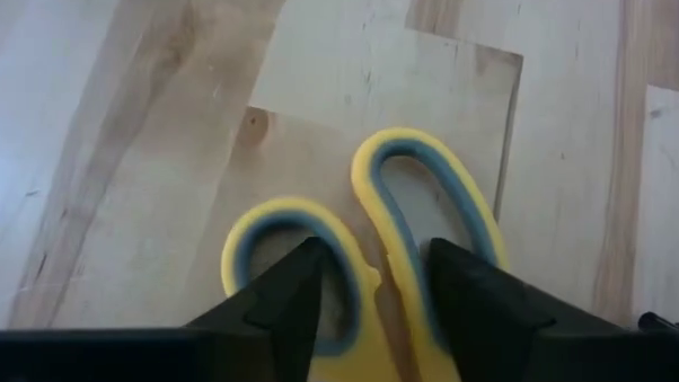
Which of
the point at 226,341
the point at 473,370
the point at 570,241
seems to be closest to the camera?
the point at 226,341

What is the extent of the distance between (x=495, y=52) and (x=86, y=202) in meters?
0.129

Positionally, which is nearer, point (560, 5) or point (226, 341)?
point (226, 341)

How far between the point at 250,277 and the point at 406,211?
46mm

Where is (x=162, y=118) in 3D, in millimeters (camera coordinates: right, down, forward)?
(-52, -21, 108)

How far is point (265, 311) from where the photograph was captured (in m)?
0.063

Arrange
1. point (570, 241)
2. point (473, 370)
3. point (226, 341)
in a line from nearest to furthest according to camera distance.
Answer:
1. point (226, 341)
2. point (473, 370)
3. point (570, 241)

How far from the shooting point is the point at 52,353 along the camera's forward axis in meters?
0.035

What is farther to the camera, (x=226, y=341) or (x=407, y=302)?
(x=407, y=302)

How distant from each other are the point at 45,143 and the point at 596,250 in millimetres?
161

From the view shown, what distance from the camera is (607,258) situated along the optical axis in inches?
3.98

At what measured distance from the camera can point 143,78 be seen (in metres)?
0.111

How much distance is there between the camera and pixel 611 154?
0.349 ft

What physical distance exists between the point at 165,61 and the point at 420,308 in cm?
10.3

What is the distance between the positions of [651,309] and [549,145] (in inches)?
2.06

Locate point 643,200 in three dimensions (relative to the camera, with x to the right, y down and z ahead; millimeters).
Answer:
(88, 3, 104)

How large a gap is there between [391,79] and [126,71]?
0.081 meters

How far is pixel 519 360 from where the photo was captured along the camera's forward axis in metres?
0.061

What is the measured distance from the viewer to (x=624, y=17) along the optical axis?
0.115m

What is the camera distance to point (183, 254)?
0.323 feet

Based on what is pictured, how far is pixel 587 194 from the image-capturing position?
10.4 cm

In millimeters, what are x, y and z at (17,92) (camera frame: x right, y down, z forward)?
(-96, -29, 109)
